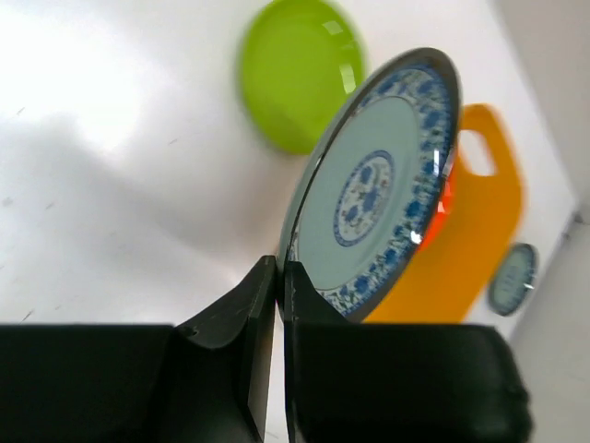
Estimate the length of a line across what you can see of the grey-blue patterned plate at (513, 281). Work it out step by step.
Physical span ≈ 14.9 cm
Opposite edges: (495, 312), (533, 248)
Span in pixels = √((533 − 495)² + (312 − 248)²) = 74 px
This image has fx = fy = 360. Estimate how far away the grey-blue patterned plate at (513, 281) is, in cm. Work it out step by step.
Depth = focal length × physical span ÷ span in pixels = 360 × 14.9 ÷ 74 = 72.5 cm
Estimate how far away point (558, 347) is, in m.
0.797
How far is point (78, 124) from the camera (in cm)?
27.6
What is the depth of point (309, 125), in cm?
37.7
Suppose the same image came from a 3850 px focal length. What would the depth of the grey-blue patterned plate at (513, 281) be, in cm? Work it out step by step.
Depth = focal length × physical span ÷ span in pixels = 3850 × 14.9 ÷ 74 = 775.2 cm
